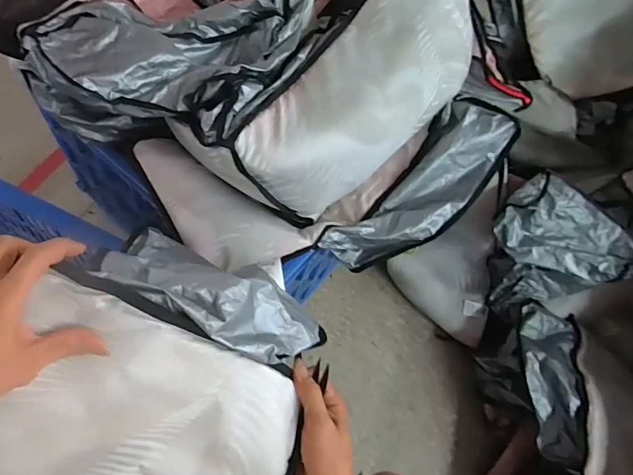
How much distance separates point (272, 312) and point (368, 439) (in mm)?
836

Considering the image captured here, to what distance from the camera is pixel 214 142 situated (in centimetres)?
51.7

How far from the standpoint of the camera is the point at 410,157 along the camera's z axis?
0.73 meters

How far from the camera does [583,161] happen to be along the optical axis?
1.22 m

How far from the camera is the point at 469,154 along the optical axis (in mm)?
706

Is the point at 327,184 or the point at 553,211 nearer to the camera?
the point at 327,184

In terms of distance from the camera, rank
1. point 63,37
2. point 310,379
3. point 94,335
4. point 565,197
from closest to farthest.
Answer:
1. point 94,335
2. point 310,379
3. point 63,37
4. point 565,197

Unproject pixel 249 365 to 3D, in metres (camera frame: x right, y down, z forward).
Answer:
(-0.070, 0.127, 0.424)

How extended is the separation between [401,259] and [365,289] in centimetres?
14.7

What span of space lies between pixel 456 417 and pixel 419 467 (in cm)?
16.2

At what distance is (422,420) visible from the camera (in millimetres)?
1218

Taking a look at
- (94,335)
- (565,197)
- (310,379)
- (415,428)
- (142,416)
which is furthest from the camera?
(415,428)

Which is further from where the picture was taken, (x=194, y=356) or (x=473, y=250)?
(x=473, y=250)

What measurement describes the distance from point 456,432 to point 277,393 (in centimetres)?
92.0

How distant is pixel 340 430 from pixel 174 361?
0.19 m

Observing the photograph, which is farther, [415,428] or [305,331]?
[415,428]

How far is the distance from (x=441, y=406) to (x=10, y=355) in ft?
3.78

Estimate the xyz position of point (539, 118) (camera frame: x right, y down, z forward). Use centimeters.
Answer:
(60.8, -33.7, 119.6)

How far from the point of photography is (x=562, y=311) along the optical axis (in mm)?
1182

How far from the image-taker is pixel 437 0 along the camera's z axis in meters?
0.64

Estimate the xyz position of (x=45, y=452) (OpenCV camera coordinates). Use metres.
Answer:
(-0.236, 0.185, 0.348)

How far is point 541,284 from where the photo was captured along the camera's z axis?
1174 millimetres

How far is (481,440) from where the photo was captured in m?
1.16
